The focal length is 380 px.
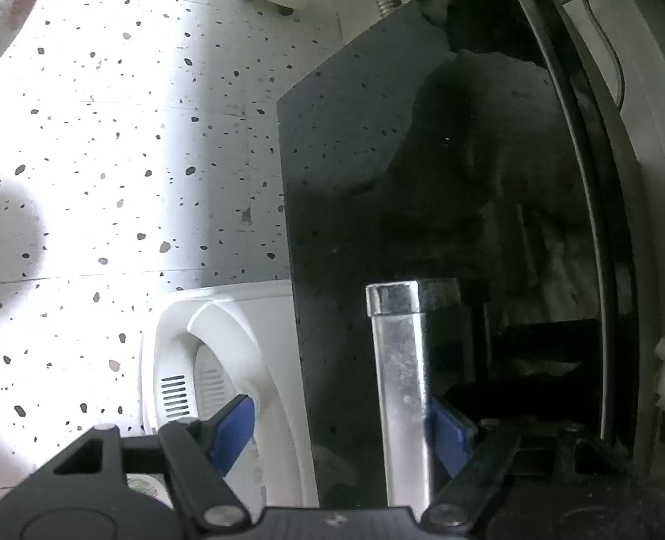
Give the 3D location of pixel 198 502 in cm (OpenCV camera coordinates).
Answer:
(-2.4, 4.0, 5.5)

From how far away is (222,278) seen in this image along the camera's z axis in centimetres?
50.4

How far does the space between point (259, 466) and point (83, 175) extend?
15.71 inches

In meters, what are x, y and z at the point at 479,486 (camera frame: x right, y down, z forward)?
(0.028, 0.040, 0.060)

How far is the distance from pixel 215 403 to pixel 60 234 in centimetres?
28.8

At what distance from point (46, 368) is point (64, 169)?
0.796ft

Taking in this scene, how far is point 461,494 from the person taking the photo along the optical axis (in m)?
0.058

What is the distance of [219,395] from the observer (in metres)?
0.301

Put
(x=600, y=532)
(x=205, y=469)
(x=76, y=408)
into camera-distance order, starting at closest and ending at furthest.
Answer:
(x=600, y=532), (x=205, y=469), (x=76, y=408)

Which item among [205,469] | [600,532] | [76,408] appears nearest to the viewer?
[600,532]

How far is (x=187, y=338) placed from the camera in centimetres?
32.9

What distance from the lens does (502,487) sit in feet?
0.191

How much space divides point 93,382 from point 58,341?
0.066 metres

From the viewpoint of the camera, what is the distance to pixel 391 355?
11.7cm

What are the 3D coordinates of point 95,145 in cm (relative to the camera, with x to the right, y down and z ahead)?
(-30.6, -17.1, 41.0)

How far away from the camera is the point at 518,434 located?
7.9 cm

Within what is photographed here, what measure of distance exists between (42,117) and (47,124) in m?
0.015

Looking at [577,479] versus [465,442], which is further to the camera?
[465,442]

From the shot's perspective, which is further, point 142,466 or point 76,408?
point 76,408

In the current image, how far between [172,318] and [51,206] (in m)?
0.233

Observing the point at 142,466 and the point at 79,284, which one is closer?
the point at 142,466

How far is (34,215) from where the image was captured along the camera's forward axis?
1.161 ft

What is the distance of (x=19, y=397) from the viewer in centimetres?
31.6
